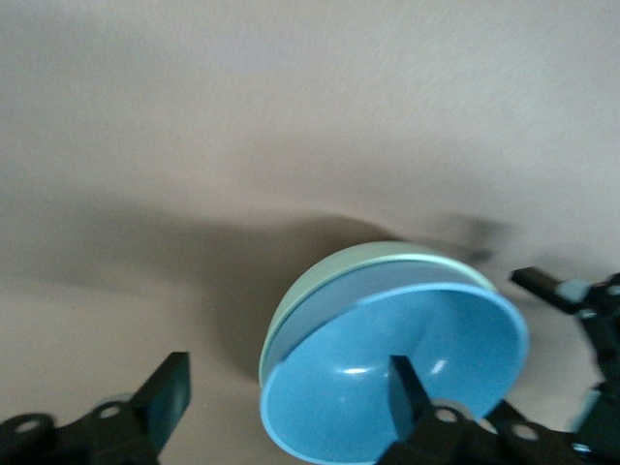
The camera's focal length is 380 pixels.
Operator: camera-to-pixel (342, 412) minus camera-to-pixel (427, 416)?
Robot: Around 12.1 cm
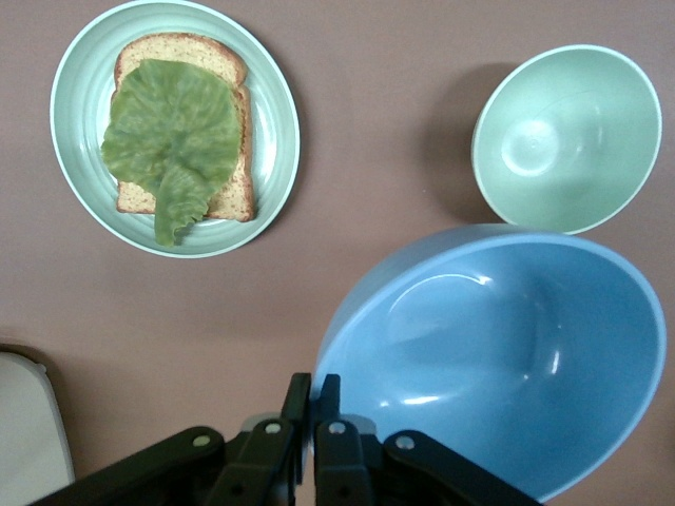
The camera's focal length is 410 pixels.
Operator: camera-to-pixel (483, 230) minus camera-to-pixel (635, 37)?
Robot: Around -18.3 cm
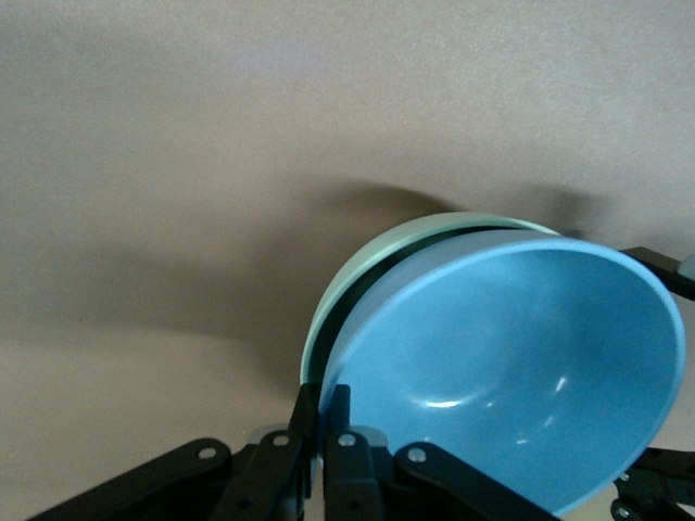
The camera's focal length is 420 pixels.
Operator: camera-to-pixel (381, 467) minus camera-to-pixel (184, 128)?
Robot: Around -6.2 cm
